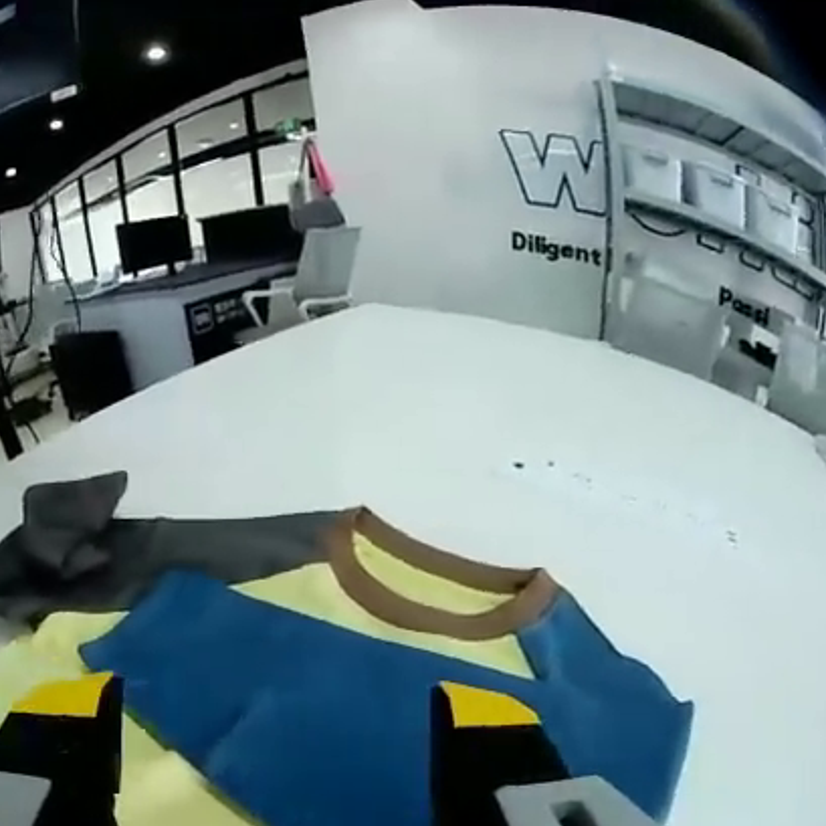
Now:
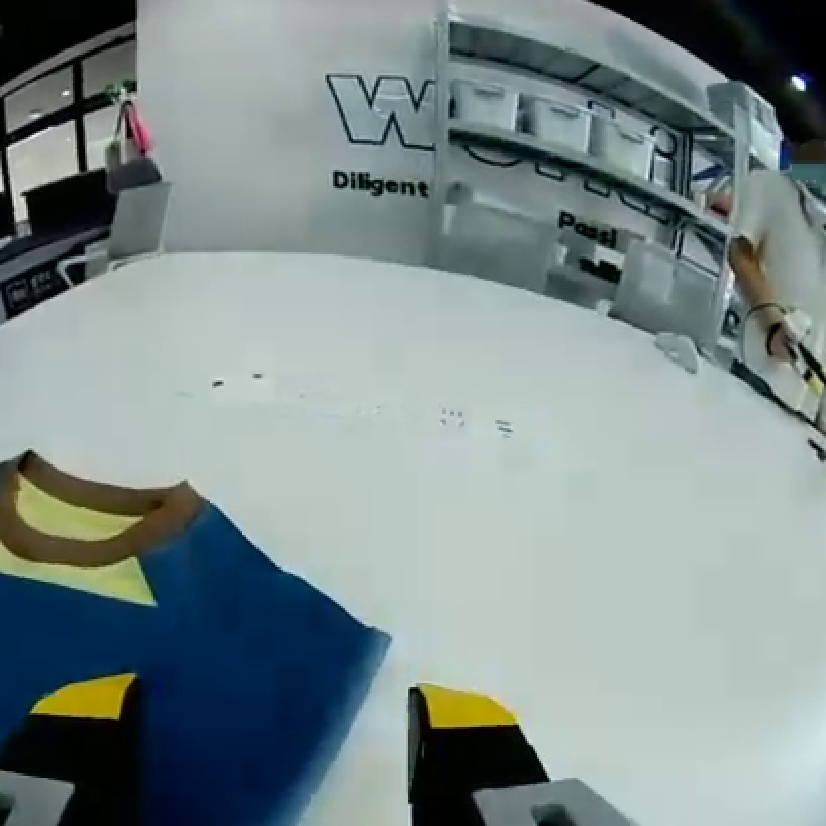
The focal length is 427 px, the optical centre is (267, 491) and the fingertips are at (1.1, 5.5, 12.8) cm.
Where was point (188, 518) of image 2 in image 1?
[549, 601]
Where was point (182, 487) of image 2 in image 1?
[540, 573]
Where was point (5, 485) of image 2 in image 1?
[338, 539]
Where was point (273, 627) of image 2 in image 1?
[626, 702]
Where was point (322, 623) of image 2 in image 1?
[655, 703]
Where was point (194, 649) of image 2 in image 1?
[574, 718]
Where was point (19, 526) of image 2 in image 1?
[374, 587]
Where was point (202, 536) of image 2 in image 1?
[562, 619]
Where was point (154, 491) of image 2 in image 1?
[512, 572]
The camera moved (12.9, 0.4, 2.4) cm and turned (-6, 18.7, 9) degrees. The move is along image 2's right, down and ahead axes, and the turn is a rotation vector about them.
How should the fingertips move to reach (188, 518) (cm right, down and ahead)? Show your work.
Match in image 1: (549, 601)
Lens distortion: too large to triangulate
Depth ≈ 21.1 cm
Right of the camera = (x - centre x) * depth / focal length = (188 - 267) * 21.1 / 427 = -3.9 cm
Down from the camera = (y - centre y) * depth / focal length = (518 - 491) * 21.1 / 427 = 1.3 cm
From the fingertips = (right, down, depth) - fingertips = (-3.9, 1.3, 21.1) - (1.1, 5.5, 12.8) = (-5.0, -4.2, 8.3) cm
Would the fingertips close on that exact spot? no
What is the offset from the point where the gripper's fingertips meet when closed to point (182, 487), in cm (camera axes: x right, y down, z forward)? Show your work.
Match in image 1: (540, 573)
Lens distortion: too large to triangulate
Depth ≈ 22.7 cm
Right of the camera = (x - centre x) * depth / focal length = (182 - 267) * 22.7 / 427 = -4.5 cm
Down from the camera = (y - centre y) * depth / focal length = (487 - 491) * 22.7 / 427 = -0.2 cm
From the fingertips = (right, down, depth) - fingertips = (-4.5, -0.2, 22.7) - (1.1, 5.5, 12.8) = (-5.6, -5.7, 9.9) cm
Would the fingertips close on that exact spot? no
